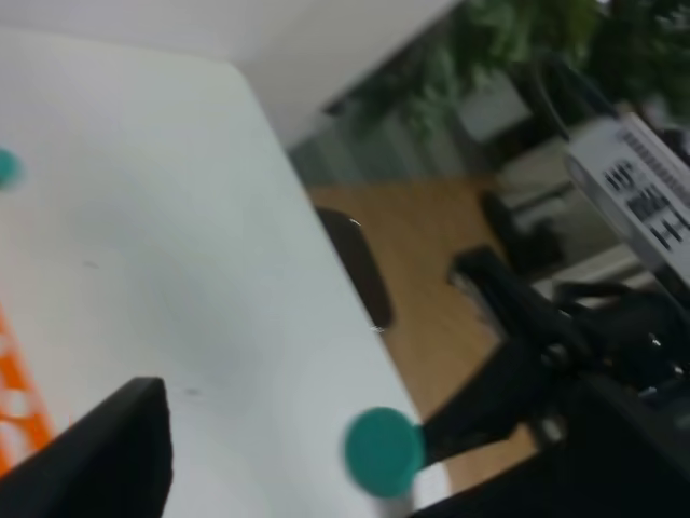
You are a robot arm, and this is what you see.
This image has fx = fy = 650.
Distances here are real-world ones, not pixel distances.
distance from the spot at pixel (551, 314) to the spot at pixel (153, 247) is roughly 302 millimetres
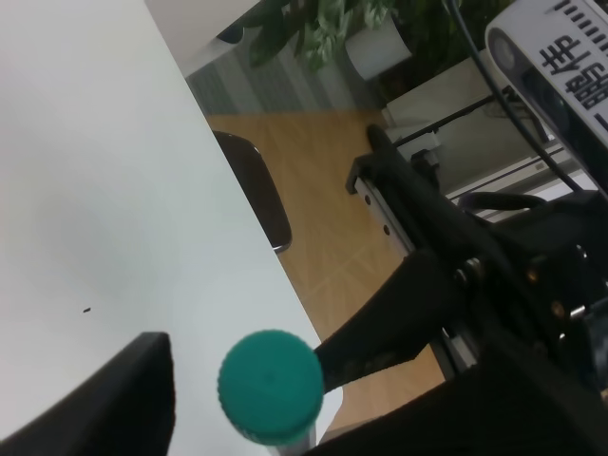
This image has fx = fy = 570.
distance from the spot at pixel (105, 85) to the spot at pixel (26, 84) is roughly 86 millimetres
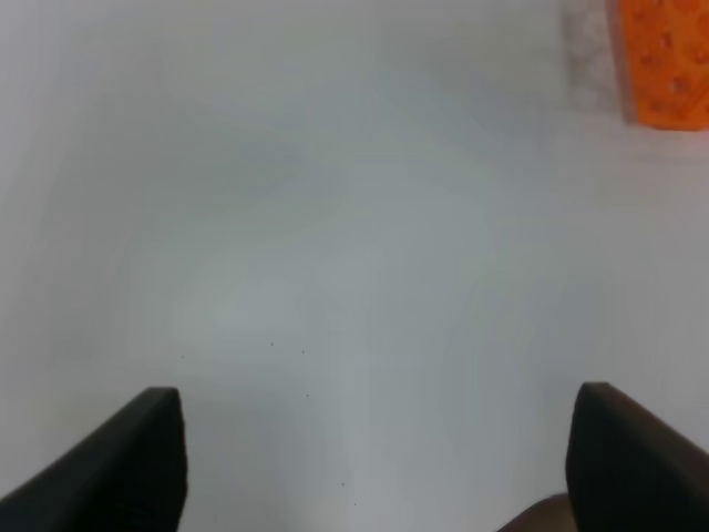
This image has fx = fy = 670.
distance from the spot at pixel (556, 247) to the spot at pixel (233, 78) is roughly 222 millimetres
